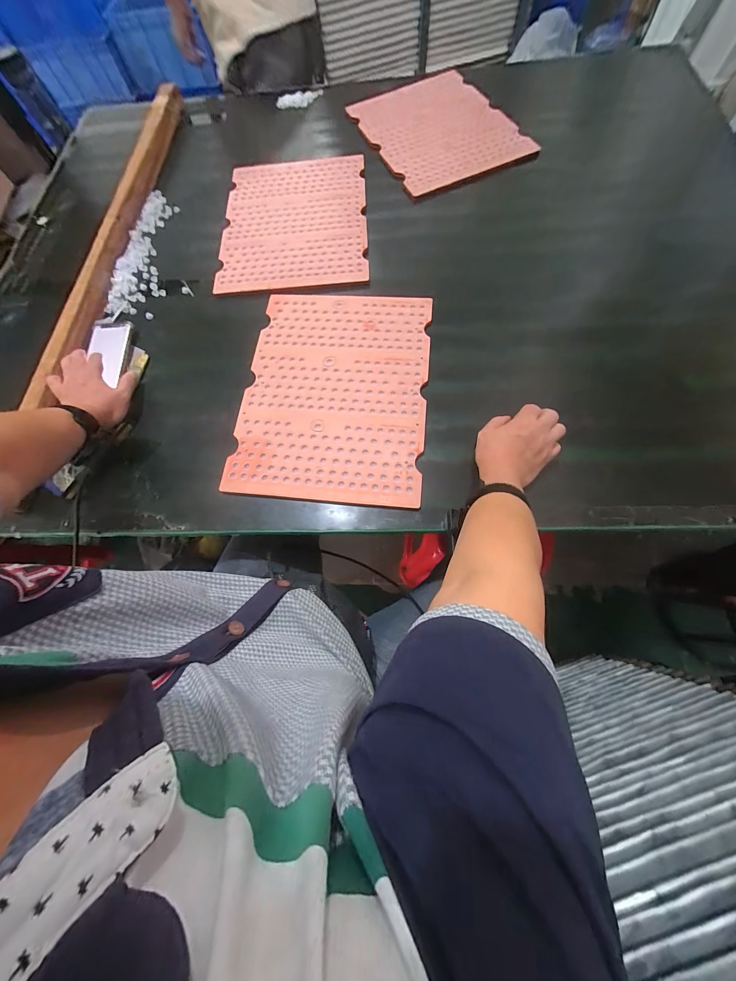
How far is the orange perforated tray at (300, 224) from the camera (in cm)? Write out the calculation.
Edges: (221, 240), (368, 240)
True span ≈ 31.1 cm
Span in pixels = 368 - 221 = 147 px
Focal length ≈ 320 px
Distance from the camera = focal length × true span / span in pixels = 320 × 31.1 / 147 = 67.7 cm
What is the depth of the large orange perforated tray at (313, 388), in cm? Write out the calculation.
Edges: (328, 295), (328, 503)
True span ≈ 33.7 cm
Span in pixels = 503 - 295 = 208 px
Distance from the camera = focal length × true span / span in pixels = 320 × 33.7 / 208 = 51.8 cm
